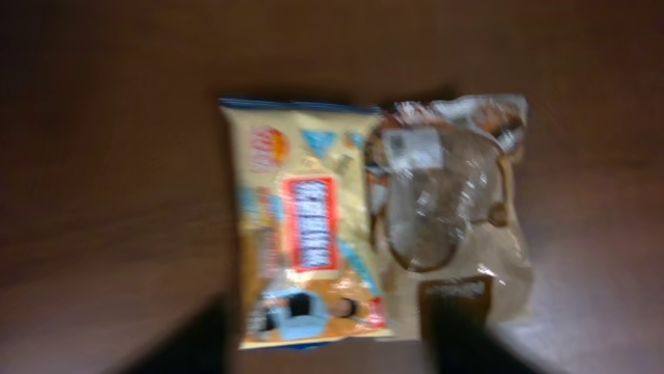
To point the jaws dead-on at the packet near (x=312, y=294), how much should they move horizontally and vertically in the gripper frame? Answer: 1.7 cm left, 13.8 cm down
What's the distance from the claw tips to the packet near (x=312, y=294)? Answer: 20.4 cm
